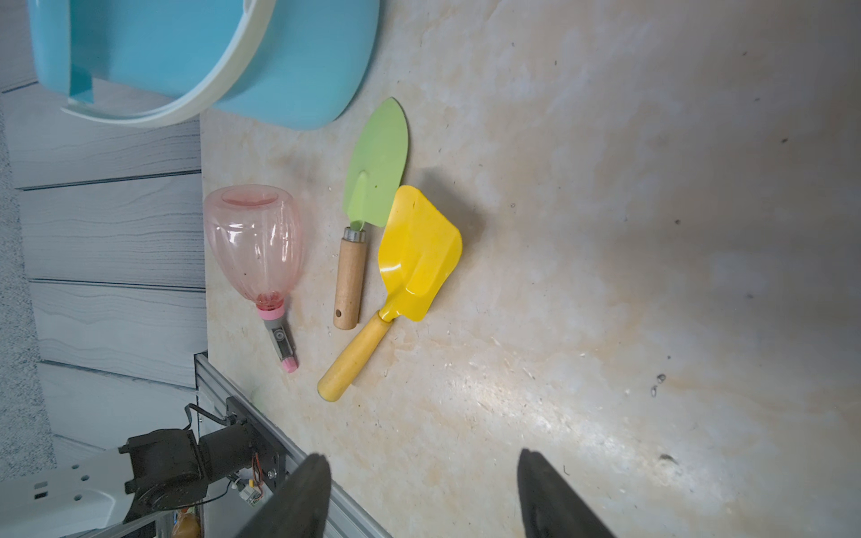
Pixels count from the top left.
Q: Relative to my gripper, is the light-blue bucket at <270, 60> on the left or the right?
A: It's left for the light-blue bucket at <270, 60>.
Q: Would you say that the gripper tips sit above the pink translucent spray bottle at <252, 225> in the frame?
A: No.
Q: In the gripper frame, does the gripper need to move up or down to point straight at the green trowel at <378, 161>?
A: In the tool frame, the vertical direction toward the green trowel at <378, 161> is up.
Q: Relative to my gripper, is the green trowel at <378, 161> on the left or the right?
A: It's left for the green trowel at <378, 161>.
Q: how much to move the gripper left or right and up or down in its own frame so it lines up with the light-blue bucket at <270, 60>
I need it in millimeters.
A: The sideways and vertical offset from the gripper's axis to the light-blue bucket at <270, 60> is 101 millimeters left and 122 millimeters up.
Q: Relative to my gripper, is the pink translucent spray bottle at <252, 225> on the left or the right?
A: It's left for the pink translucent spray bottle at <252, 225>.
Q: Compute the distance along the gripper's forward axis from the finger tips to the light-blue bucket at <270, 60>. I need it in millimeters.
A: Roughly 169 millimeters.
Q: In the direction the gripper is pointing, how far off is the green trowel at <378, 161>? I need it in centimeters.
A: 20.1 centimeters.
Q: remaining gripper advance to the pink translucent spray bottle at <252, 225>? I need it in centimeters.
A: 20.9 centimeters more.
